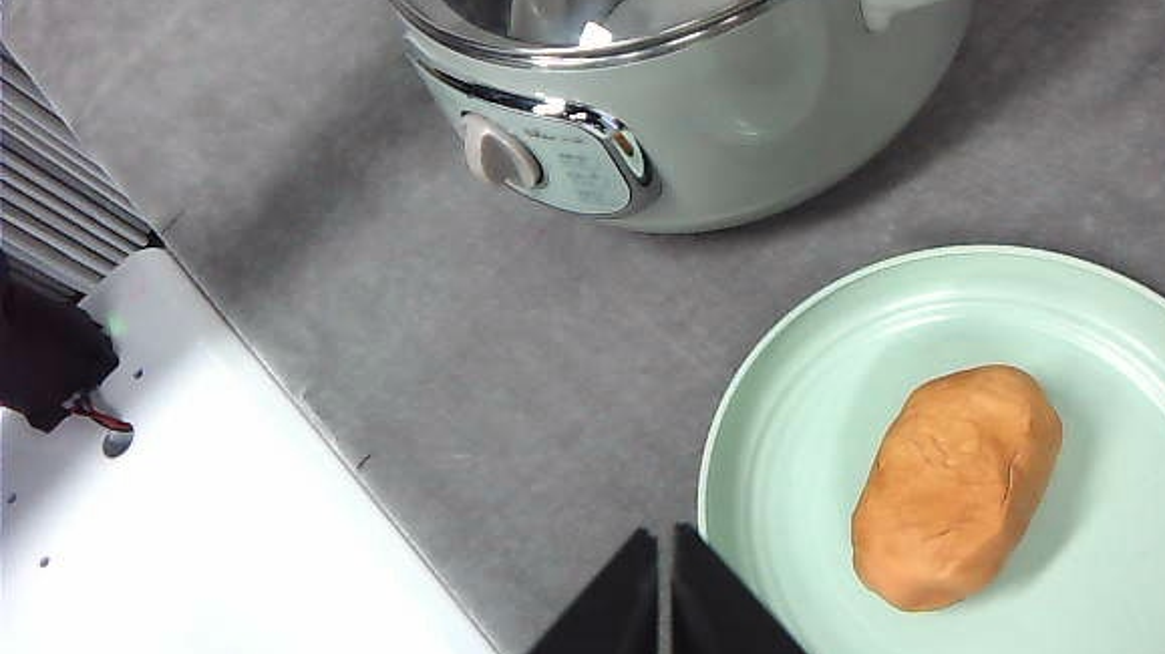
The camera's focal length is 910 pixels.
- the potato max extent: 9.1 centimeters
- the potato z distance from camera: 30.0 centimeters
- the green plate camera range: 30.8 centimeters
